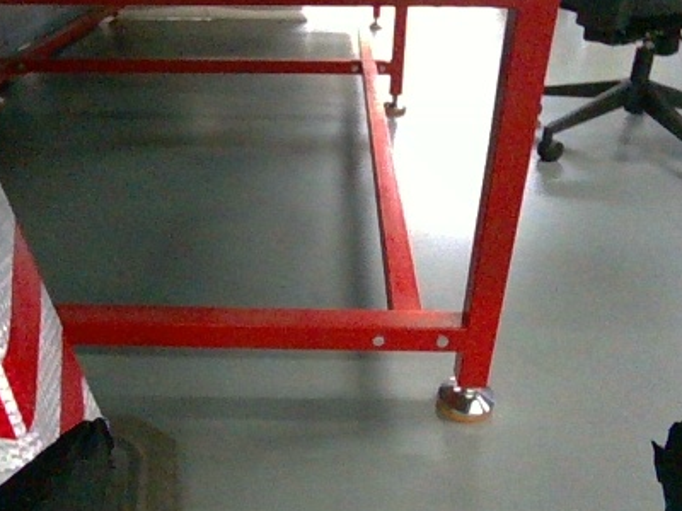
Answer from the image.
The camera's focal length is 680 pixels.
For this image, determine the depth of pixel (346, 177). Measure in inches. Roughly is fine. 62 inches
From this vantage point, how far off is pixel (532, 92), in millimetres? 695 millimetres
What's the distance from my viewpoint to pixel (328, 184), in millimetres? 1529 millimetres
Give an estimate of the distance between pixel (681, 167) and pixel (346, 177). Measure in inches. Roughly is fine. 31 inches
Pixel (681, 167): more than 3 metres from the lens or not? No
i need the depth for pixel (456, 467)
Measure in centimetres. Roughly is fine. 84 centimetres
